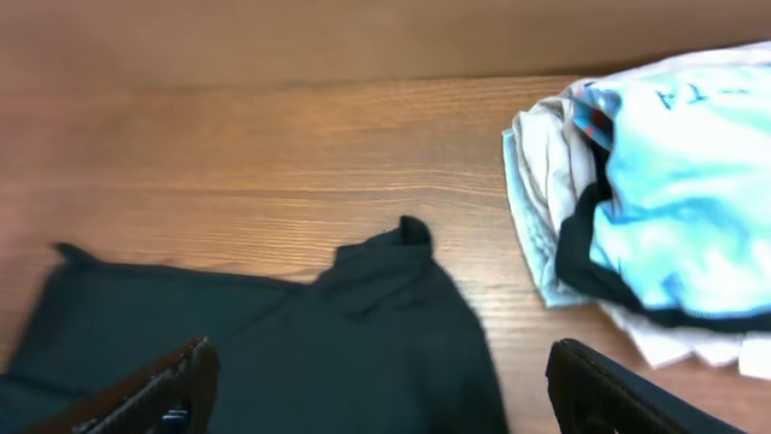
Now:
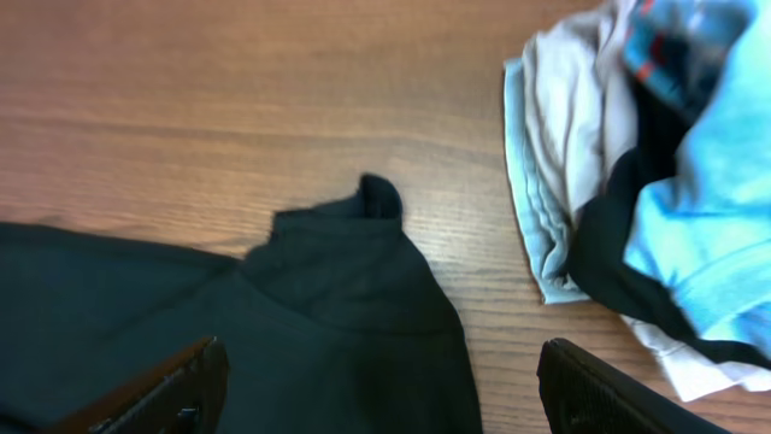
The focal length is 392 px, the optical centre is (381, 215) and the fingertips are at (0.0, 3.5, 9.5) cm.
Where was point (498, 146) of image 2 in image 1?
[502, 192]
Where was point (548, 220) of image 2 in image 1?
[543, 242]
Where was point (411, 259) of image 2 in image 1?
[441, 278]
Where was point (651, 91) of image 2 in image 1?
[596, 144]
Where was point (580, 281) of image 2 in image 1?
[565, 278]
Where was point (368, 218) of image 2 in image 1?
[406, 245]
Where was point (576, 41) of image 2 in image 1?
[548, 115]
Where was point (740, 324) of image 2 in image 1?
[664, 291]
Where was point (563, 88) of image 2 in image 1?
[541, 146]
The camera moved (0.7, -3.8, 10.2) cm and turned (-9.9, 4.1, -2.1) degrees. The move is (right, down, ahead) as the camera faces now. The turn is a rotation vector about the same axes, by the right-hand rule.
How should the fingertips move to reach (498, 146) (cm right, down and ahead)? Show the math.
In image 1: (502, 192)
Lens distortion: small
Corrected for the turn = (502, 192) rotated by (9.9, -4.1, 2.1) degrees = (476, 128)
Shift in x = 476 − 498 = -22 px
Pixels from centre = 476 − 381 = 95 px
Depth = (focal length × move right − pixels from centre × move ahead) ÷ shift = (392 × 0.7 − 95 × 10.2) ÷ (-22) = (274.4 − 969) ÷ (-22) = -694.6 ÷ (-22) = 31.6 cm
Right of the camera = (x − centre x) × depth ÷ focal length = (498 − 381) × 31.6 ÷ 392 = 9.4 cm
Down from the camera = (y − centre y) × depth ÷ focal length = (146 − 215) × 31.6 ÷ 392 = -5.6 cm
From the fingertips = (right, down, depth) − fingertips = (9.4, -5.6, 31.6) − (0.0, 3.5, 9.5) = (9.4, -9.1, 22.1) cm
Would the fingertips close on that exact spot? no
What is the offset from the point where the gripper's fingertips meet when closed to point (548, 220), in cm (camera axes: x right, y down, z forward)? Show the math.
In image 1: (543, 242)
Lens distortion: small
Corrected for the turn = (543, 242) rotated by (9.9, -4.1, 2.1) degrees = (511, 180)
Shift in y = 180 − 220 = -40 px
Pixels from centre = 180 − 215 = -35 px
Depth = (focal length × move down − pixels from centre × move ahead) ÷ shift = (392 × (-3.8) − (-35) × 10.2) ÷ (-40) = (-1489.6 − (-357)) ÷ (-40) = -1132.6 ÷ (-40) = 28.3 cm
Right of the camera = (x − centre x) × depth ÷ focal length = (548 − 381) × 28.3 ÷ 392 = 12.1 cm
Down from the camera = (y − centre y) × depth ÷ focal length = (220 − 215) × 28.3 ÷ 392 = 0.4 cm
From the fingertips = (right, down, depth) − fingertips = (12.1, 0.4, 28.3) − (0.0, 3.5, 9.5) = (12.1, -3.1, 18.8) cm
Would the fingertips close on that exact spot? no
